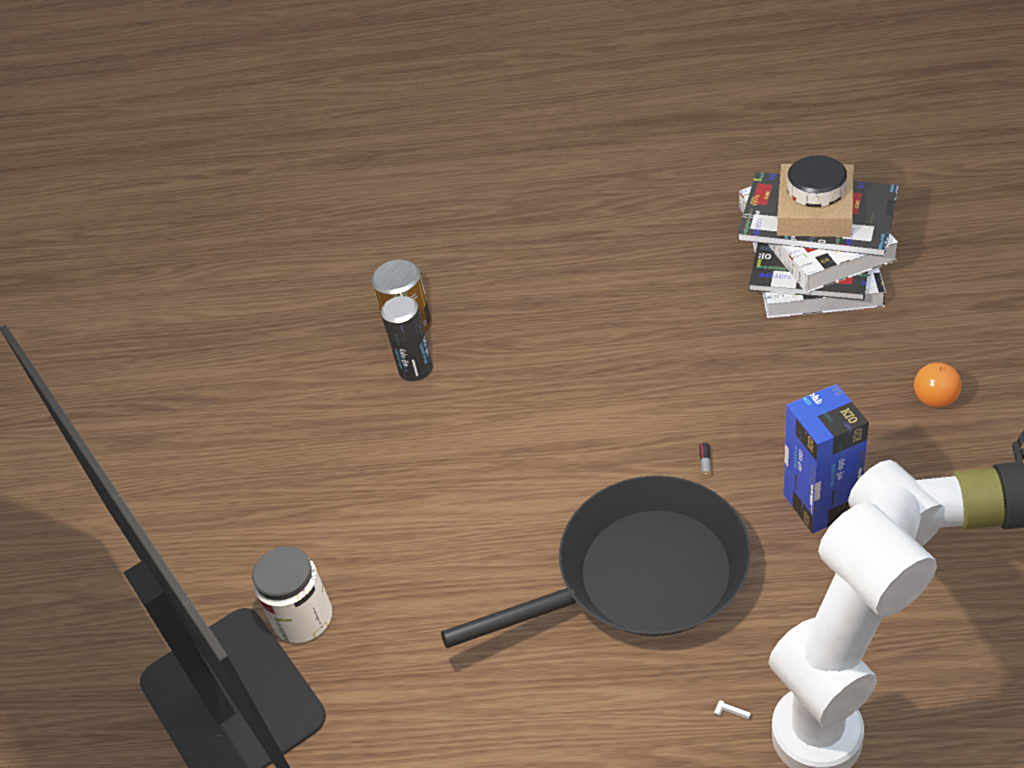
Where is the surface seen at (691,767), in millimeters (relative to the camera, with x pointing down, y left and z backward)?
(437, -205, -1494)

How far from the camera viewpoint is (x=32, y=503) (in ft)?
6.227

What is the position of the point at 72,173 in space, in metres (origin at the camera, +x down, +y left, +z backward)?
(-0.391, 0.816, -2.435)

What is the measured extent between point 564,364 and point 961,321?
577mm

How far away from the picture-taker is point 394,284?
76.65 inches

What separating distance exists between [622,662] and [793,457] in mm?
333

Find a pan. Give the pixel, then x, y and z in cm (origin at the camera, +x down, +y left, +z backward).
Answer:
(641, 561), at (22.8, -16.7, -168.7)

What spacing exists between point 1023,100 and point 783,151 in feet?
1.363

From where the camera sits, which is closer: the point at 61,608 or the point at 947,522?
the point at 947,522

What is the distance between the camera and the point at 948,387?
5.763 ft

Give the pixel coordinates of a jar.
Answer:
[292,594]

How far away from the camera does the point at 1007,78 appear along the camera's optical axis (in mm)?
2258

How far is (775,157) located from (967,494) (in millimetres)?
853

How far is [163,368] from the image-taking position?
2.051 meters

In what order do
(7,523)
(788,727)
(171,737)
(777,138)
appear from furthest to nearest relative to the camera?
(777,138) > (7,523) > (171,737) > (788,727)

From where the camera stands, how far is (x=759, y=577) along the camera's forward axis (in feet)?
5.419

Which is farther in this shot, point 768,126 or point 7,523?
point 768,126

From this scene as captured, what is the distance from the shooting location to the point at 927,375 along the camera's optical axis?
5.801 feet

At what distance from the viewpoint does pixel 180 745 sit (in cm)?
158.9
